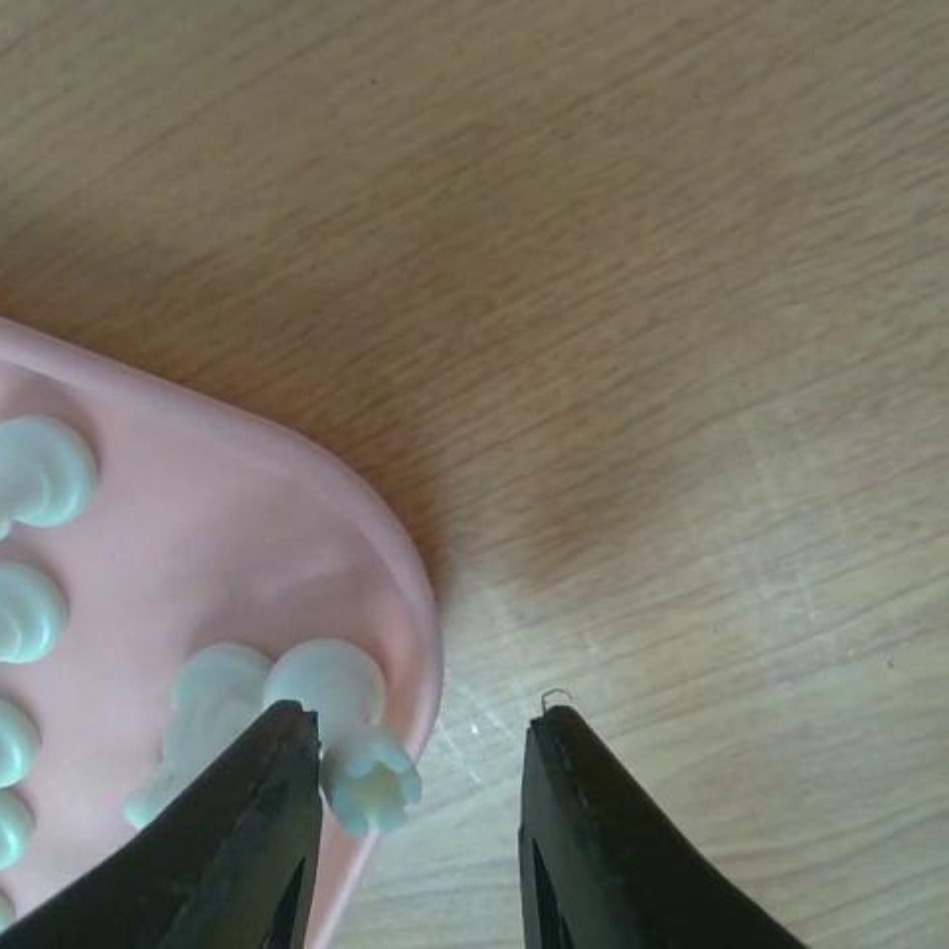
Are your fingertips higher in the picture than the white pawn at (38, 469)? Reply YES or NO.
NO
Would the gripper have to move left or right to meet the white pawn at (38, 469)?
left
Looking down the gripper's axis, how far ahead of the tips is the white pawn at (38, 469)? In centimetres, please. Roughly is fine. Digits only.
2
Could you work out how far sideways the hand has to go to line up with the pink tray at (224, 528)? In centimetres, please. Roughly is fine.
left 3
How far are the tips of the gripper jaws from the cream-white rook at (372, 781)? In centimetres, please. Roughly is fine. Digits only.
1
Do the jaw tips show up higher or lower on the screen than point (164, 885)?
higher
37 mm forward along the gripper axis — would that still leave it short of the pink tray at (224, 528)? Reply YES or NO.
NO
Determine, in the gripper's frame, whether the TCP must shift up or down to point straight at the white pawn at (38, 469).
up
